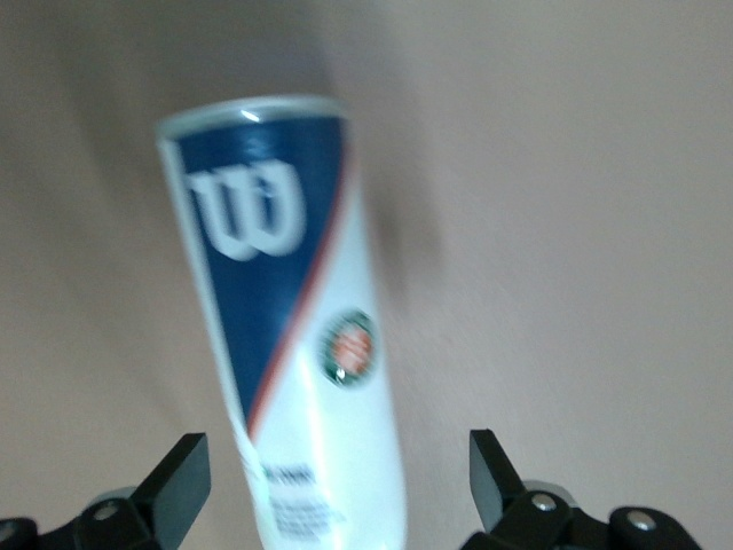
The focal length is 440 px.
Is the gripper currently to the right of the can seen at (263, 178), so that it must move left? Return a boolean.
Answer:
True
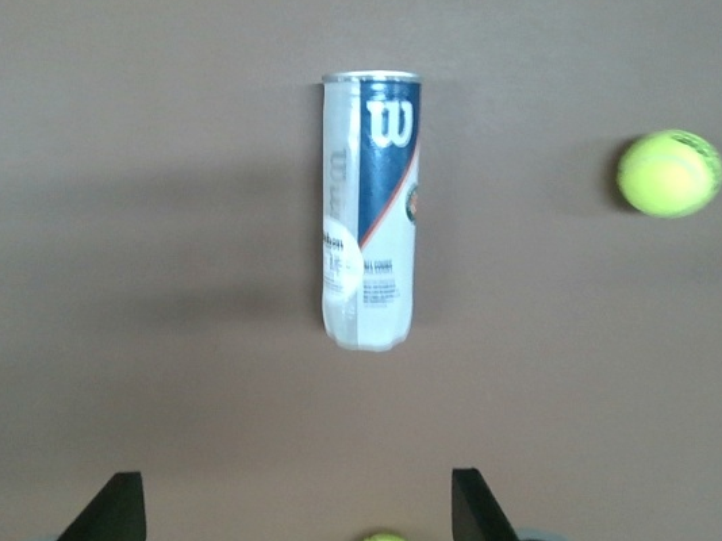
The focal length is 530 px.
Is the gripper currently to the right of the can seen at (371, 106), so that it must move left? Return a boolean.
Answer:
False
